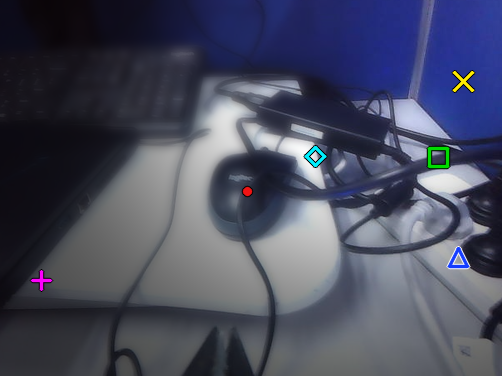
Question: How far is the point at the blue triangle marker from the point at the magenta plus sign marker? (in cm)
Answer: 28.1

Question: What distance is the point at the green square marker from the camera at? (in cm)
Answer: 16.8

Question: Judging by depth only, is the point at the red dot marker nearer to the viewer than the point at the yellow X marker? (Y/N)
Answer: Y

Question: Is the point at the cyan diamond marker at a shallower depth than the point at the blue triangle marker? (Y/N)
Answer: N

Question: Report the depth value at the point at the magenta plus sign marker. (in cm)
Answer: 23.9

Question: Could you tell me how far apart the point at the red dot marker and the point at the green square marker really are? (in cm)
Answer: 11.3

